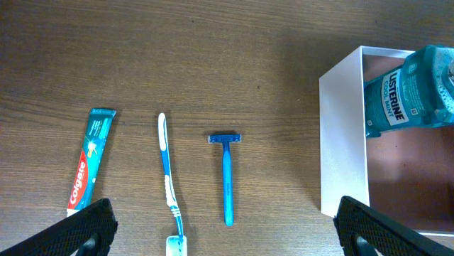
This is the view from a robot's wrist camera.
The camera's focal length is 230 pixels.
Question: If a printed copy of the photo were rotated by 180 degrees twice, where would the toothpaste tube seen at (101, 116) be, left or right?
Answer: left

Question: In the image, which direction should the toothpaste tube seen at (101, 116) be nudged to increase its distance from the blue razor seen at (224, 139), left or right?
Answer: left

